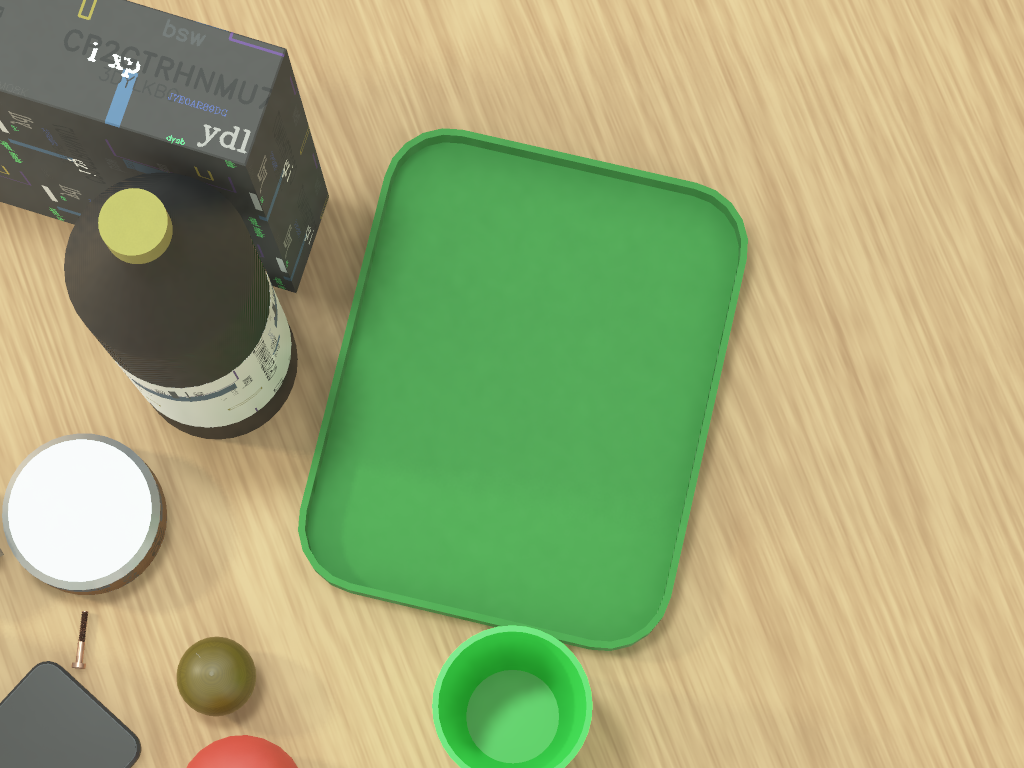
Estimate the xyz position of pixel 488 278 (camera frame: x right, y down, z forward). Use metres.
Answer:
(-0.013, -0.059, 1.373)

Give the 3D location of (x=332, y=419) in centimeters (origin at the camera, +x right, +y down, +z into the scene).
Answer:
(-9.9, 2.0, 135.7)

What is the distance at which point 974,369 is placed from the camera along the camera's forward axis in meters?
1.366

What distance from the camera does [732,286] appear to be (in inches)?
54.03

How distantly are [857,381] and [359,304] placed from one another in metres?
0.279

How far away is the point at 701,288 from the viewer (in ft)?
4.502

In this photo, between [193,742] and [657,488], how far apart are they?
0.943ft

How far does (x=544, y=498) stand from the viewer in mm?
1350

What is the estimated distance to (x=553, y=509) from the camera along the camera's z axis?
1.349 meters

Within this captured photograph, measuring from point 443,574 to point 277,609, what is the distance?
3.64 inches

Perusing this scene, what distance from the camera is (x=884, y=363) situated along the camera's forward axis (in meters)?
1.367

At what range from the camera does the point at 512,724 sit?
1.327 m

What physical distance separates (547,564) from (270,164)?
296 mm

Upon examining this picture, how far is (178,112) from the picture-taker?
44.16 inches
